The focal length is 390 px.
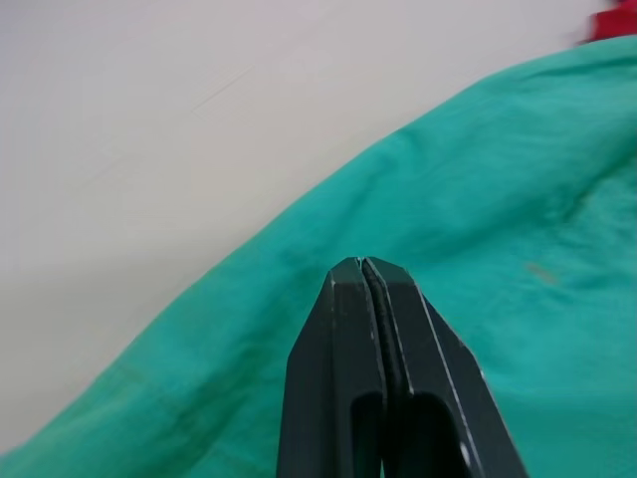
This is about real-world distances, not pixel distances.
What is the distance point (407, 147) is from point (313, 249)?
5.5 centimetres

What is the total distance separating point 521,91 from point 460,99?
2.3cm

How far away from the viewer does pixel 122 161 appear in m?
0.163

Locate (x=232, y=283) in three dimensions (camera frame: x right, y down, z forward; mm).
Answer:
(-23, 12, 106)

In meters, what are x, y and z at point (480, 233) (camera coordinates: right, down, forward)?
(0.053, -0.001, 0.126)

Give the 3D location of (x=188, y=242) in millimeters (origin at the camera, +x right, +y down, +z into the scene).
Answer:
(-40, 2, 123)

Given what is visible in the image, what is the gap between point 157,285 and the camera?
0.361 ft

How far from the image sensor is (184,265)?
11.4cm

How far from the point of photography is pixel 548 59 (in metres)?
0.166

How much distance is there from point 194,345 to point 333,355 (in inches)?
1.89

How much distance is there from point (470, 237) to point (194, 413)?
9.4 cm

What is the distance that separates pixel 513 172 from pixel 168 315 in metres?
0.117

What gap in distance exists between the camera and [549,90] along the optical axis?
0.505 feet

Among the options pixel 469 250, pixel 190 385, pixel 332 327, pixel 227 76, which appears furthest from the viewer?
pixel 227 76

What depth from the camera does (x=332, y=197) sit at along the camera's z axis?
0.408ft

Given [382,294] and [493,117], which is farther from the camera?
[493,117]

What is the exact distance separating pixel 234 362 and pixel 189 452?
21mm

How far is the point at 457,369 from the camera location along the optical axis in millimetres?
60

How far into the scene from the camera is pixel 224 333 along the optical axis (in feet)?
0.320

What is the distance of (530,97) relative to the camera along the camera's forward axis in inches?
5.96

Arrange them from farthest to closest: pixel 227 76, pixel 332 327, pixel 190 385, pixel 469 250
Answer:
pixel 227 76 > pixel 469 250 > pixel 190 385 > pixel 332 327

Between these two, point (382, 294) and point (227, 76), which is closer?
point (382, 294)
